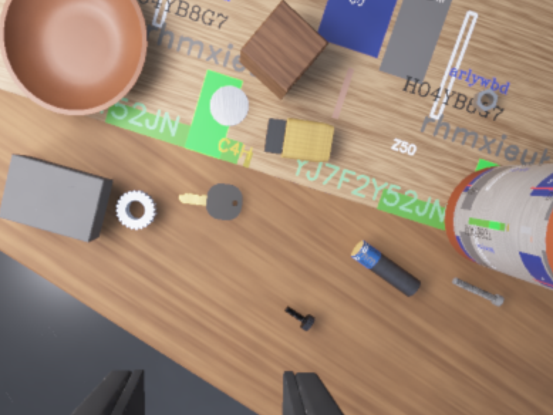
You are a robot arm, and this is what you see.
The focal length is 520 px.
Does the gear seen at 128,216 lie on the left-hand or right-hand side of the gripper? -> left
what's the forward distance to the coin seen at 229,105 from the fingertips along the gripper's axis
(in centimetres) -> around 25.5 cm
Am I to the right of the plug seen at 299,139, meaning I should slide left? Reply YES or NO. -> NO
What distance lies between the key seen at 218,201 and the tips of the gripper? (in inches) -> around 10.2 in
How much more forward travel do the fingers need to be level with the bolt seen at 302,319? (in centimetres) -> around 25.1 cm
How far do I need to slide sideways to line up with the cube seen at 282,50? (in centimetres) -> right by 3.2 cm
